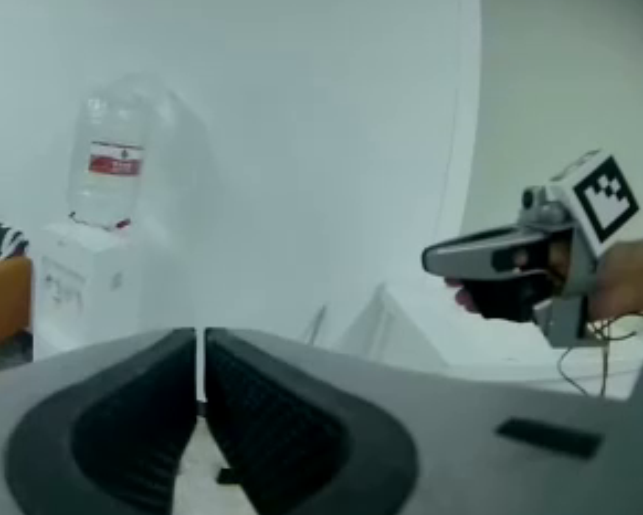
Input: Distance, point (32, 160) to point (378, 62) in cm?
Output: 161.3 cm
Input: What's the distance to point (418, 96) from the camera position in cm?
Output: 119.3 cm
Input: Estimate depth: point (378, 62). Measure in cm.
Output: 114.9 cm
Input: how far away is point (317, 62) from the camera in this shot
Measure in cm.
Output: 112.8 cm
